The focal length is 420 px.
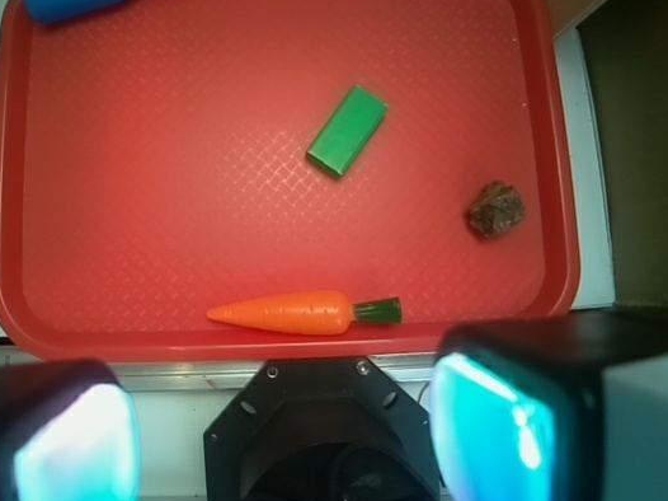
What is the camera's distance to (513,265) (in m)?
0.309

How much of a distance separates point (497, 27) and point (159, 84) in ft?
0.847

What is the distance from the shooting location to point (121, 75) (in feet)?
0.922

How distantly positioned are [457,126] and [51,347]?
0.321 m

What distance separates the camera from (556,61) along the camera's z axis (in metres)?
0.324

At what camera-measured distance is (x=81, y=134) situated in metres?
0.275

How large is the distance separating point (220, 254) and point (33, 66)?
199 mm

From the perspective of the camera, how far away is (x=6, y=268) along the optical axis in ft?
0.834

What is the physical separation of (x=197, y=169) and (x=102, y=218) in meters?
0.075

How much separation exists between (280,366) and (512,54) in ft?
0.938

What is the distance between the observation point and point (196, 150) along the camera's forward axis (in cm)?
28.5

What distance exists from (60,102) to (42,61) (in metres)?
0.036

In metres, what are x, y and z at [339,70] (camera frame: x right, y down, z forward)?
(0.005, -0.131, 0.302)

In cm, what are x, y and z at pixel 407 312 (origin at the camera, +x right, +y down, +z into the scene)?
(5.1, 4.3, 29.8)

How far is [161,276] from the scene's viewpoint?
27.7 cm

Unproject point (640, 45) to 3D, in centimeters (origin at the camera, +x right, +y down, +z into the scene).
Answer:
(20.9, -13.8, 27.7)

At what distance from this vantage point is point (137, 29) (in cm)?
28.4

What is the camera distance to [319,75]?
300mm
